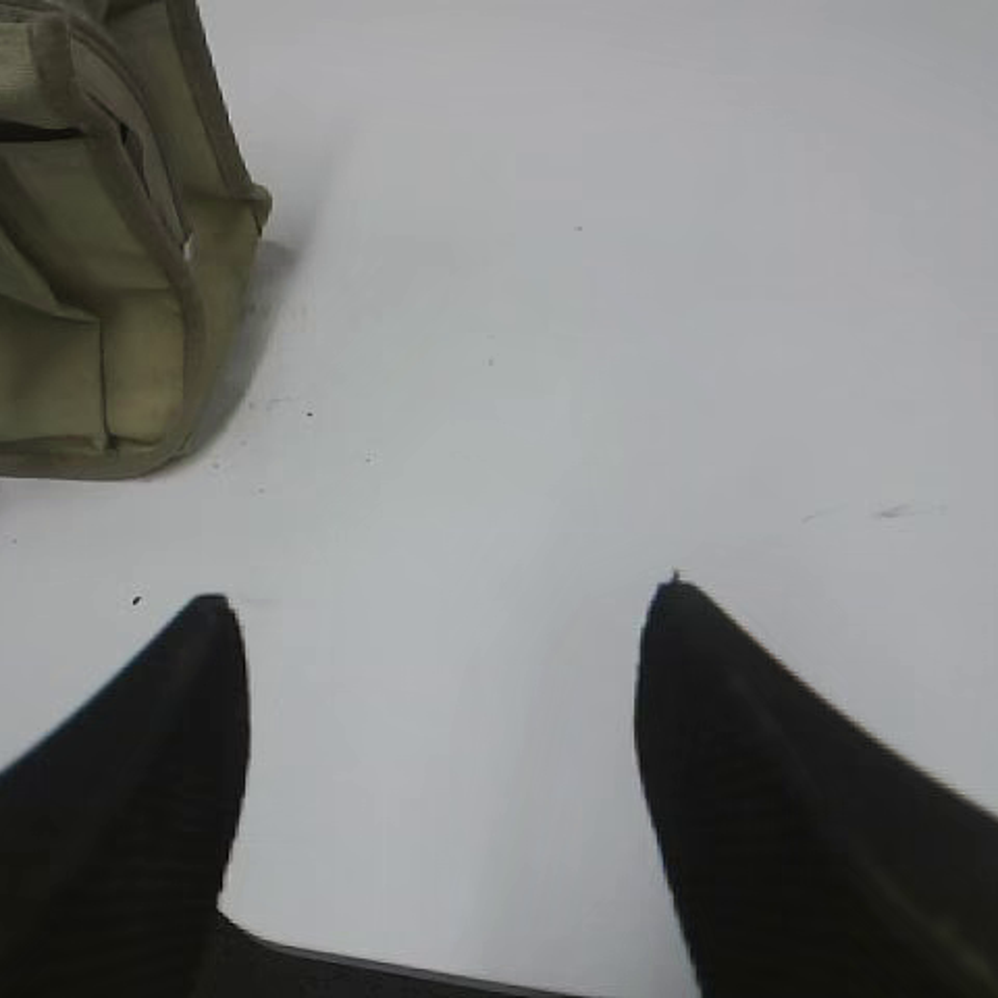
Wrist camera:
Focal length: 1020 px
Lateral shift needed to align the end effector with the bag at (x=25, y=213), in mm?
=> 137 millimeters left
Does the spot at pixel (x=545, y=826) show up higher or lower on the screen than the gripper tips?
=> lower
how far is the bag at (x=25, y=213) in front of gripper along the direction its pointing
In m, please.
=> 0.258 meters
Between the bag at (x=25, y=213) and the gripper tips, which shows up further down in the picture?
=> the gripper tips
